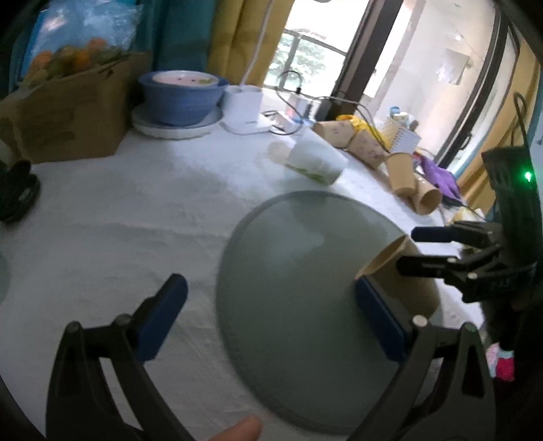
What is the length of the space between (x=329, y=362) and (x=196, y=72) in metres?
0.491

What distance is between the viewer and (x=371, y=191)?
14.39 inches

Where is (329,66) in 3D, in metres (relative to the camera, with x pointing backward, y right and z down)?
(-1.662, 0.627, -1.579)

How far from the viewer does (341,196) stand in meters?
0.317

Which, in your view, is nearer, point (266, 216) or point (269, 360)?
point (269, 360)

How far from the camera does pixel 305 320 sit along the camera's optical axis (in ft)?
0.544

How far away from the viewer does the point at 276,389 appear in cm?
11.9

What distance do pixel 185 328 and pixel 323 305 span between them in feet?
0.413

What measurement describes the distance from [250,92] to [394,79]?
2.295 metres

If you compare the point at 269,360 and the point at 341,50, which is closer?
the point at 269,360

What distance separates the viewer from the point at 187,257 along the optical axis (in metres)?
0.177

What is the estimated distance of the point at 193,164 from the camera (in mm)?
268

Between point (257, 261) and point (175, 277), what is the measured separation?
104 mm

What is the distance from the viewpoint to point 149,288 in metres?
0.146

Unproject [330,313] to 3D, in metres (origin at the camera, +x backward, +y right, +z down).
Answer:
(-0.177, 0.059, 0.090)

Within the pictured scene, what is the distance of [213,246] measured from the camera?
0.193m

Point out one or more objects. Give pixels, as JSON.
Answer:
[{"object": "window", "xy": [305, 51]}]

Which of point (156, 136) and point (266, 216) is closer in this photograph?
point (266, 216)
